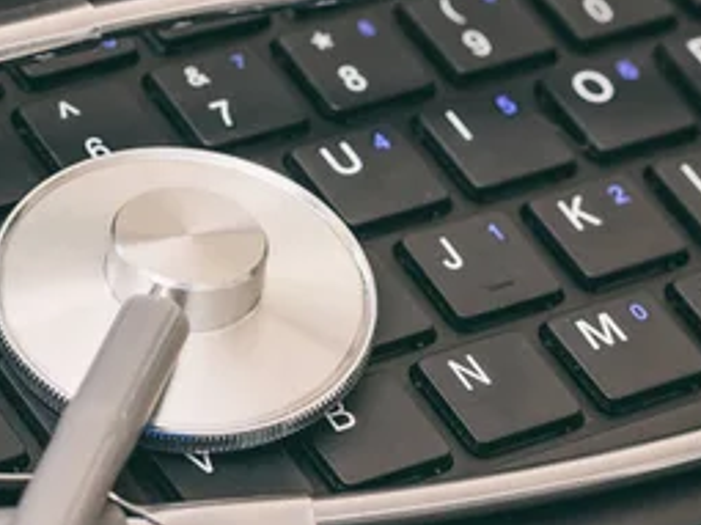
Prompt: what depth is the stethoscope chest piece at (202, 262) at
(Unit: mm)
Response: Around 384 mm.

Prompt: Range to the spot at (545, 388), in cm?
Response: Roughly 39.3 cm.

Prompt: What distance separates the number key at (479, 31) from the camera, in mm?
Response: About 429 mm.

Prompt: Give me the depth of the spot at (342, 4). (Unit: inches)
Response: 16.7 in from the camera.

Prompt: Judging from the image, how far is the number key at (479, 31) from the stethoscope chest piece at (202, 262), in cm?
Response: Best guess: 6.5 cm.

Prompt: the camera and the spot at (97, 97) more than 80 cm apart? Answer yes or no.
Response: No.

